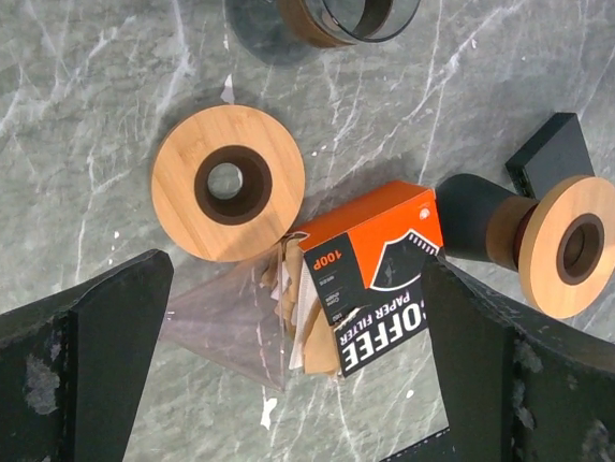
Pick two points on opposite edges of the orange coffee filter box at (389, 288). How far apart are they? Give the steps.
Real span ≈ 13.9 cm
Edge pixels: (359, 198), (406, 338)
Apparent span = sqrt((406 - 359)^2 + (338 - 198)^2) = 148 px
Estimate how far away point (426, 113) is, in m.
0.457
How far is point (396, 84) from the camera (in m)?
0.433
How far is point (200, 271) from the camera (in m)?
0.379
